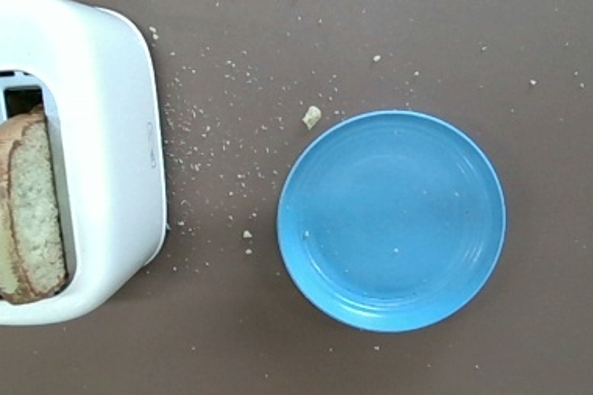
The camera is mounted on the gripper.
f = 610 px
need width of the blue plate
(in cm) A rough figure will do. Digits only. 20
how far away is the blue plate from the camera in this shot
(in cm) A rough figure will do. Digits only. 54
